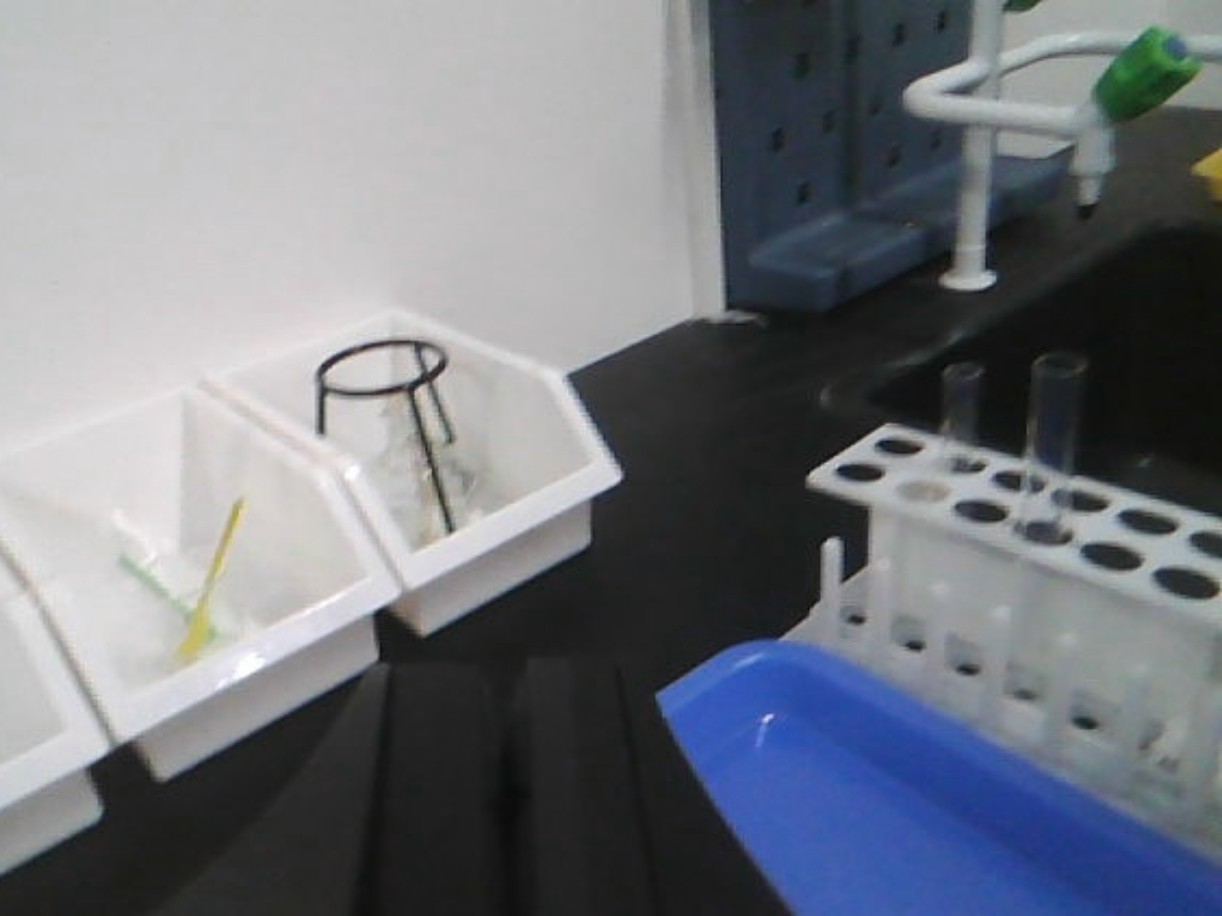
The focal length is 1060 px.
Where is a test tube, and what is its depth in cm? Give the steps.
Pixel: (1060, 370)
Opposite edges: (1042, 541), (1060, 353)
Size in the image = sqrt((1060 - 1042)^2 + (541 - 353)^2) = 189 px
True size ≈ 8.2 cm
Distance = focal length * true size / size in the image = 1060 * 8.2 / 189 = 46.0 cm
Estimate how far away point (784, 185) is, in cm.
95.0
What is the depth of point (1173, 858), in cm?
38.6
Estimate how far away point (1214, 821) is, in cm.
42.2
